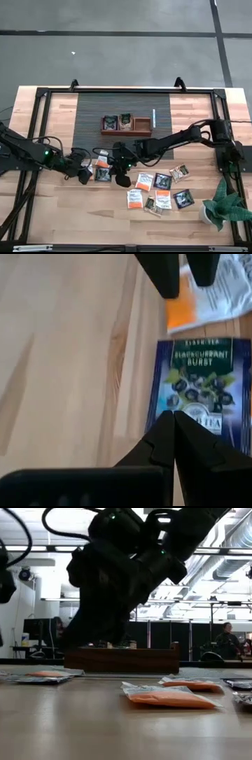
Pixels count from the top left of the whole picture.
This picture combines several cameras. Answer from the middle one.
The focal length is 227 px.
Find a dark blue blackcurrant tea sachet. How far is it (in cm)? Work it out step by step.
Position in the image: (201, 385)
Edge pixels: (152, 382), (250, 397)
Size in pixels = sqrt((250 - 152)^2 + (397 - 382)^2) = 99 px
Physical size ≈ 6.5 cm
Distance from the camera = focal length * physical size / size in pixels = 227 * 6.5 / 99 = 14.9 cm
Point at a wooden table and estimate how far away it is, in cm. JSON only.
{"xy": [53, 359], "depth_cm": 20.6}
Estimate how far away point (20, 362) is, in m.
0.22
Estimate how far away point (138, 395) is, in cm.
16.6
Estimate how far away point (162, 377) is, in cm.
16.2
